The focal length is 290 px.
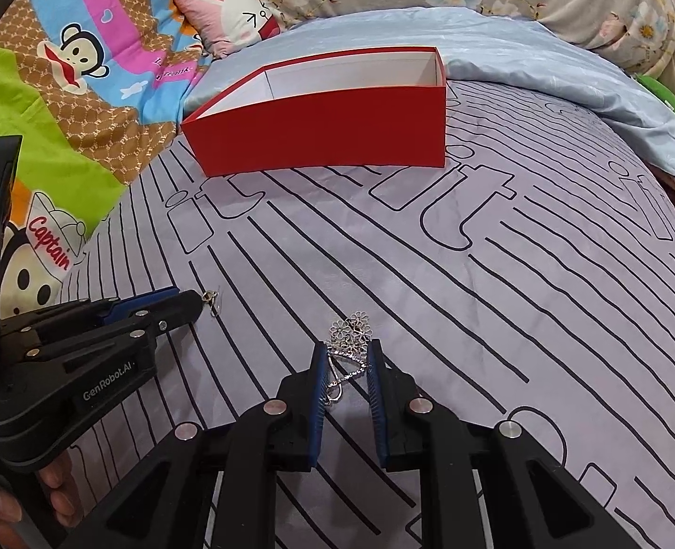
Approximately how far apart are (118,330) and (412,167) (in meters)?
0.213

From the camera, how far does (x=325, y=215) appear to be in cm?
19.5

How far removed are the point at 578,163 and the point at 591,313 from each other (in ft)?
0.525

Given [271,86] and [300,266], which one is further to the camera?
[271,86]

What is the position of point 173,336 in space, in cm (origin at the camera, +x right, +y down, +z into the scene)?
(-10.4, 3.8, 16.1)

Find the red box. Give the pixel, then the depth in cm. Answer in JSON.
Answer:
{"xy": [323, 132], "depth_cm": 20.1}

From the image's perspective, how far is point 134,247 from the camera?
0.225 meters

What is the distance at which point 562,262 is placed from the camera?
13.6cm

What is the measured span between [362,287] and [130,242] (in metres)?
0.230

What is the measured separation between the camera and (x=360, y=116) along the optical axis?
183mm

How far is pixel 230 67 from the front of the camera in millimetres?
510

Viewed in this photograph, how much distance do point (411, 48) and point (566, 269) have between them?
0.295m

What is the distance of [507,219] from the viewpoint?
0.162 m

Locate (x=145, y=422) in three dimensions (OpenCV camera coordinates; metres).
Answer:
(-0.113, 0.085, 0.127)

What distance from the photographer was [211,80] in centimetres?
47.2

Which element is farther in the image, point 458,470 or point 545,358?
point 545,358

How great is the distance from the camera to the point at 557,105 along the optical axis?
257mm

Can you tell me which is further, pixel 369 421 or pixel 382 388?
pixel 369 421
